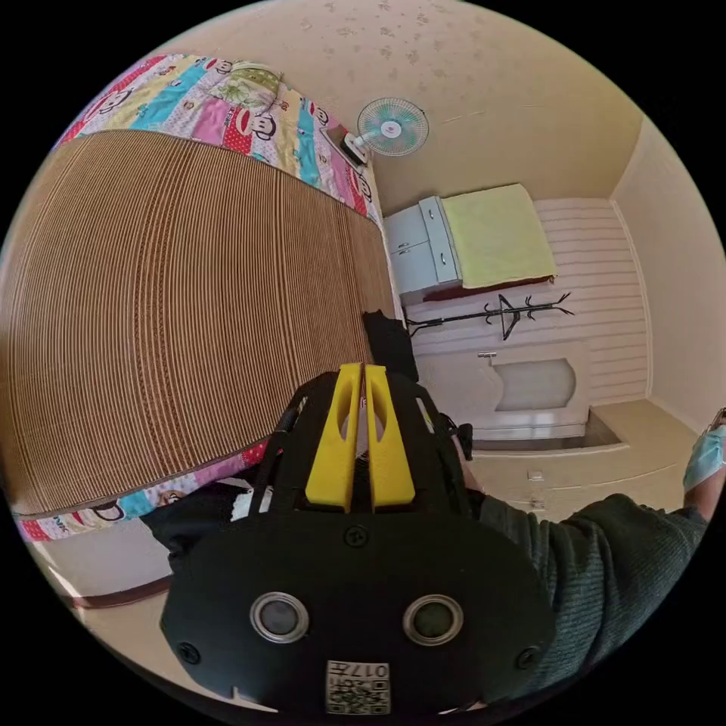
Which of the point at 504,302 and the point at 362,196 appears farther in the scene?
the point at 504,302

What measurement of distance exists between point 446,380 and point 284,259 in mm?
2475

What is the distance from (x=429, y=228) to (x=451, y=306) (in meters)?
0.94

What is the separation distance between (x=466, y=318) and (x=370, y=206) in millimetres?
1719

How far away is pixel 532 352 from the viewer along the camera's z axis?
202.8 centimetres

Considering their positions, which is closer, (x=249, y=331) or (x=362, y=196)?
(x=249, y=331)

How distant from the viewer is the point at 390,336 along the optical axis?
102.0cm

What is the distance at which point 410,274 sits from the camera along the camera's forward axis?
2092mm

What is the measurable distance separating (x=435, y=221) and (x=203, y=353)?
2.37 metres

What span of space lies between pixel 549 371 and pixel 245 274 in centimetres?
292.0

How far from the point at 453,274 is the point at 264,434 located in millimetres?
2091

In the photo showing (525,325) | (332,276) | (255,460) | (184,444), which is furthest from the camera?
(525,325)

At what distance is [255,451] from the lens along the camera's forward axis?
0.45 m

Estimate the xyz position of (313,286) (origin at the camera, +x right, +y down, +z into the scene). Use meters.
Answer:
(-0.184, -0.281, 0.677)

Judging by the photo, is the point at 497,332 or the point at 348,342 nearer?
the point at 348,342

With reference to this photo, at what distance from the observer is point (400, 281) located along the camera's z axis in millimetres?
2139

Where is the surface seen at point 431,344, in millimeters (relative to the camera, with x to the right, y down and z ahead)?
(817, -323, 2632)

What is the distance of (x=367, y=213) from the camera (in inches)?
39.88

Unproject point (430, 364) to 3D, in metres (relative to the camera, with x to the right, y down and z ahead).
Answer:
(0.829, -0.074, 2.713)

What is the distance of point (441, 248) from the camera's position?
1.88 m

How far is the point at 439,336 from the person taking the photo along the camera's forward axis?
254.8 centimetres

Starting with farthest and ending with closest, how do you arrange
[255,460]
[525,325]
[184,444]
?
[525,325]
[255,460]
[184,444]

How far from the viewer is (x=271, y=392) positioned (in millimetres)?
519
